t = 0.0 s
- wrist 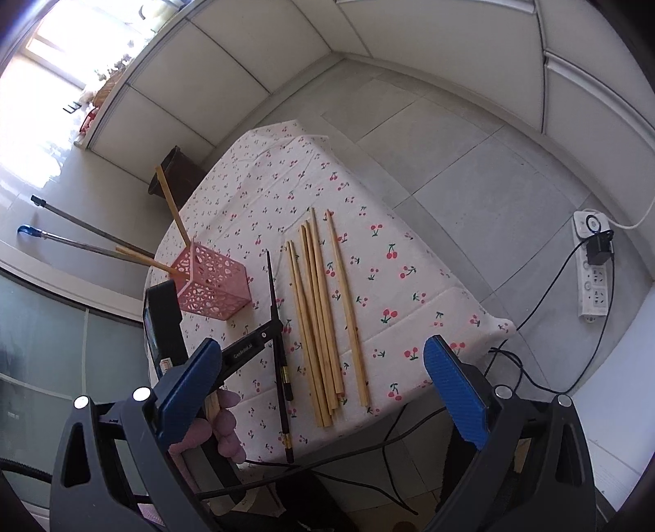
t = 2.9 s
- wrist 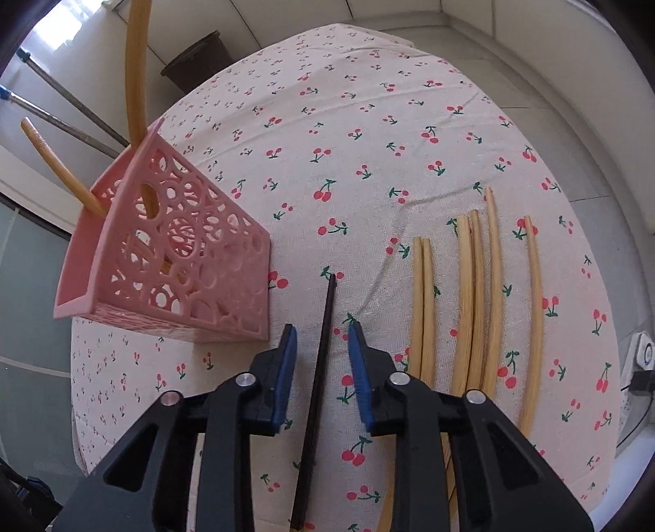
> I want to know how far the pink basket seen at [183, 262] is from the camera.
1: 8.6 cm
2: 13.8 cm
1: 8.6 cm
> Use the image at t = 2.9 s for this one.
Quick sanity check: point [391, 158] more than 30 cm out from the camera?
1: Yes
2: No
2: No
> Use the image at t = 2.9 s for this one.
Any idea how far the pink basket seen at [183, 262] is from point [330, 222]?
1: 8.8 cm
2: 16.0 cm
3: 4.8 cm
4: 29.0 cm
1: 8.8 cm
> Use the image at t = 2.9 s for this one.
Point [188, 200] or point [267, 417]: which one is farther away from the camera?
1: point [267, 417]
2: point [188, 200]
2: point [188, 200]
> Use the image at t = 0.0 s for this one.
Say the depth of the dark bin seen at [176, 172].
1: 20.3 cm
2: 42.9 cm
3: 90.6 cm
3: 90.6 cm
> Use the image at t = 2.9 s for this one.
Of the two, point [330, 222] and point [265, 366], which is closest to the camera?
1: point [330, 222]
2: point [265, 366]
2: point [265, 366]
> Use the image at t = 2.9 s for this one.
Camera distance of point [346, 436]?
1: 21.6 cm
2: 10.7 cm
2: 10.7 cm
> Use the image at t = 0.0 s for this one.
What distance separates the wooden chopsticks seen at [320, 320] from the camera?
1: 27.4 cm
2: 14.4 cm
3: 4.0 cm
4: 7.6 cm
1: 27.4 cm
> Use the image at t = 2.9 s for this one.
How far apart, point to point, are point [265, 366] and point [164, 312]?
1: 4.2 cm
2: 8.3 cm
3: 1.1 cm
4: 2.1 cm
1: 4.2 cm
